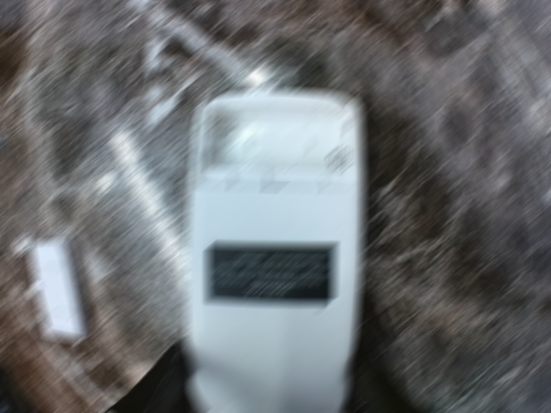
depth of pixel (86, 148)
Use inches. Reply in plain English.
Estimated at 4.5 inches.
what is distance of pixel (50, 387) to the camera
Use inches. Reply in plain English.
Roughly 4.8 inches from the viewpoint.
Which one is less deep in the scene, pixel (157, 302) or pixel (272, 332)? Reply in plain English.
Pixel (272, 332) sits closer.
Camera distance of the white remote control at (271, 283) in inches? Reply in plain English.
About 3.3 inches from the camera.
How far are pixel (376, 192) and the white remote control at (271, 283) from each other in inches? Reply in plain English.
It's about 2.0 inches.
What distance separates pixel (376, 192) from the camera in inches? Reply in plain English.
The camera is 4.0 inches from pixel (376, 192).
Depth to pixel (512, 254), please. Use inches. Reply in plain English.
It's roughly 3.7 inches from the lens.
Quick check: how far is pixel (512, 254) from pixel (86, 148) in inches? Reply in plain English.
Close to 7.6 inches.
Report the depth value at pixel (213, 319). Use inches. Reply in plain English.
Roughly 3.3 inches from the viewpoint.
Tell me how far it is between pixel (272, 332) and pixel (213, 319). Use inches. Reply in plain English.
Looks like 0.7 inches.
